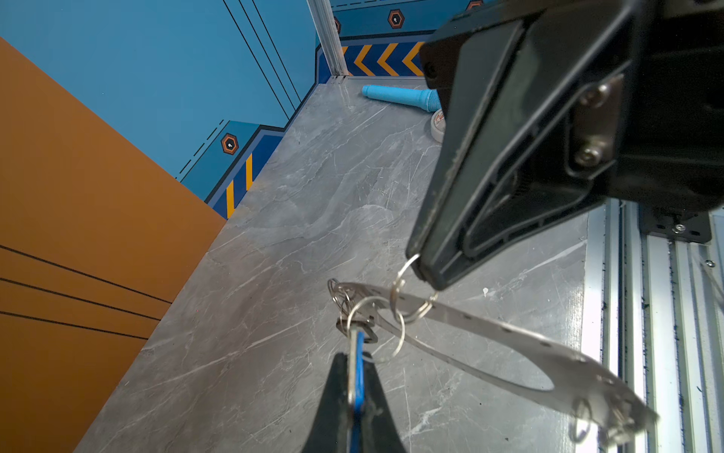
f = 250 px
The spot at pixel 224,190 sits 610 millimeters from the camera.
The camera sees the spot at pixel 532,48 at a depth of 73 millimeters.
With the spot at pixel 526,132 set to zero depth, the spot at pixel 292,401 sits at 331 millimeters.
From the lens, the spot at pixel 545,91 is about 66 millimeters away.
